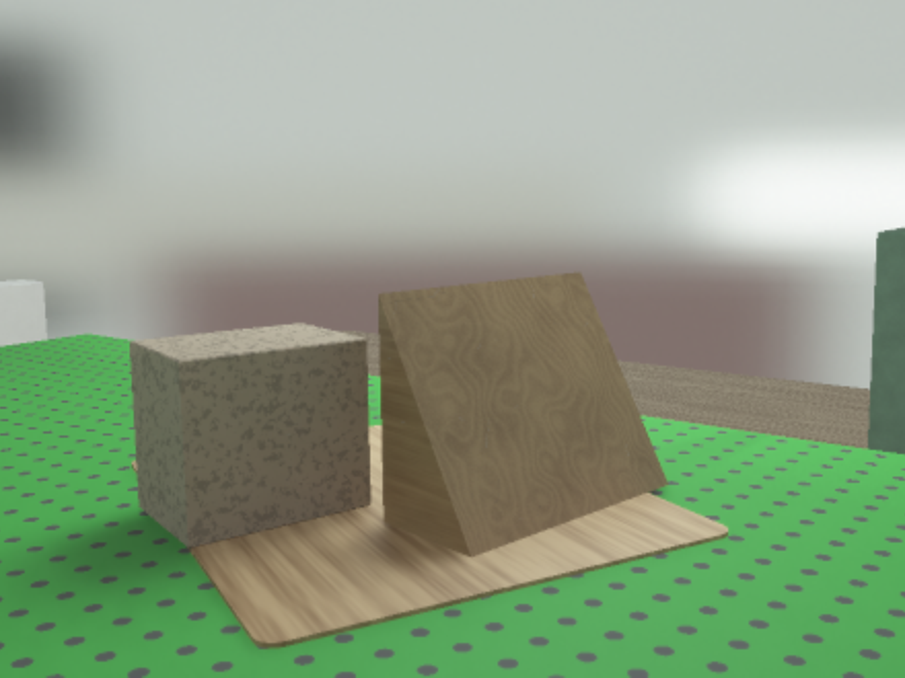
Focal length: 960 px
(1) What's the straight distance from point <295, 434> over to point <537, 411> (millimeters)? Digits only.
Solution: 121
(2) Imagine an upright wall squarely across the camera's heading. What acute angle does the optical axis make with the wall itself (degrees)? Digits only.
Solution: 81
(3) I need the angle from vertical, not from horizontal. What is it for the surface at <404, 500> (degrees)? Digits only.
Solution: 0
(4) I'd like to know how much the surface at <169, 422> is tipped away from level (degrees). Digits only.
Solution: 90
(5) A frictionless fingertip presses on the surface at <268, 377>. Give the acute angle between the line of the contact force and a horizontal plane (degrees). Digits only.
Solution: 0
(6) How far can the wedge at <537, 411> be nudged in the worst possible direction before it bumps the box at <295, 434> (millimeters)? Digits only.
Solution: 23
